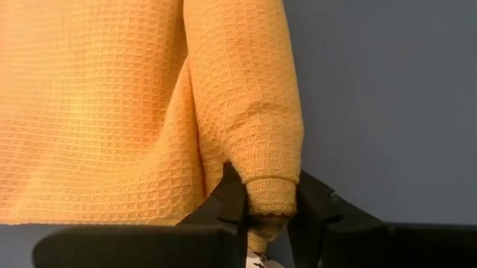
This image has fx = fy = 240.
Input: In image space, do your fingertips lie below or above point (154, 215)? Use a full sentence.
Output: In the picture, the fingertips are above point (154, 215).
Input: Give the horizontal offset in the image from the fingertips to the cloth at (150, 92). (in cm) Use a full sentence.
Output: The off-center distance of the cloth at (150, 92) from the gripper centerline is 5 centimetres left.
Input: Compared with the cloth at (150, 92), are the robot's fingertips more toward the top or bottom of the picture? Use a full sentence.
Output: The robot's fingertips are nearer the bottom of the picture than the cloth at (150, 92).
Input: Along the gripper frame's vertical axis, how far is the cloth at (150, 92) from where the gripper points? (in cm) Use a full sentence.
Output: The up/down move of the end effector in its own frame that lines it up with the cloth at (150, 92) is 4 centimetres up.
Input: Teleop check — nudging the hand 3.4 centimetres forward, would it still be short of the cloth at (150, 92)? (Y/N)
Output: N
